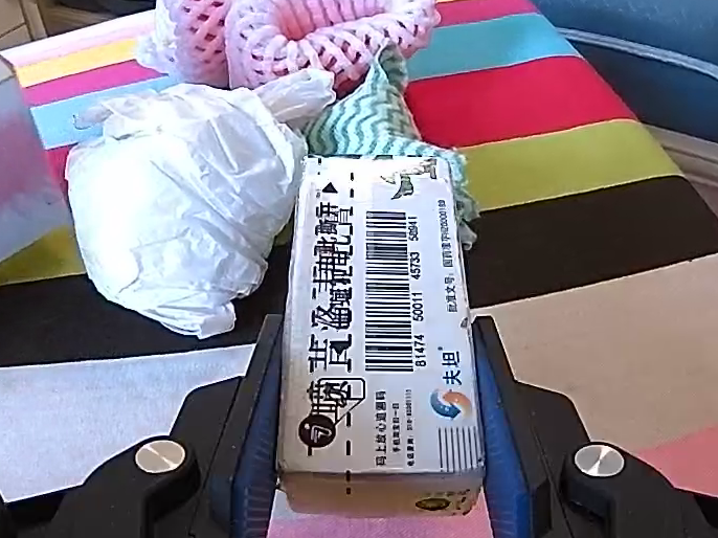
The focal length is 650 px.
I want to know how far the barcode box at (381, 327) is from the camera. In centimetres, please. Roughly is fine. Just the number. 11
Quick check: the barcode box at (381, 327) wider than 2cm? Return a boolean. true
